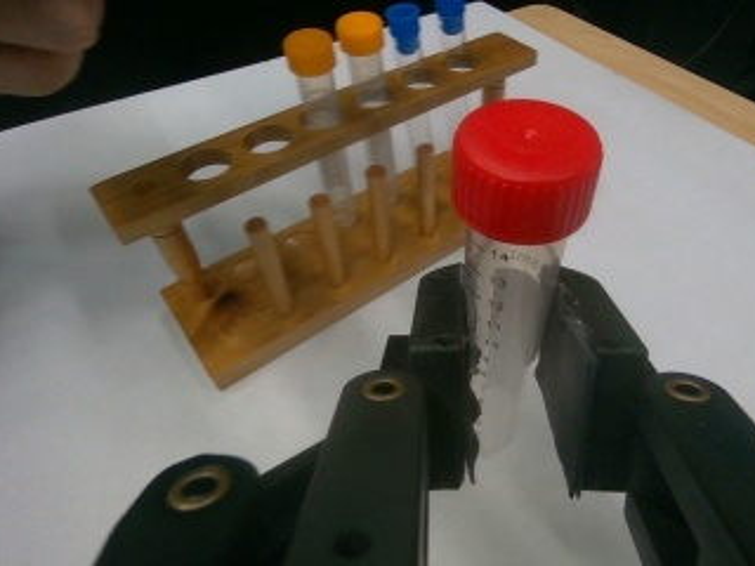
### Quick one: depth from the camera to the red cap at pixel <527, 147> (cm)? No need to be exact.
6 centimeters

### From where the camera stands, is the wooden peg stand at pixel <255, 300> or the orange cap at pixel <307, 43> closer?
The orange cap

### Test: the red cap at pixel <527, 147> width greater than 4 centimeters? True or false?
False

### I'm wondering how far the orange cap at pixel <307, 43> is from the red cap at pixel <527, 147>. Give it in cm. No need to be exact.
19 centimeters

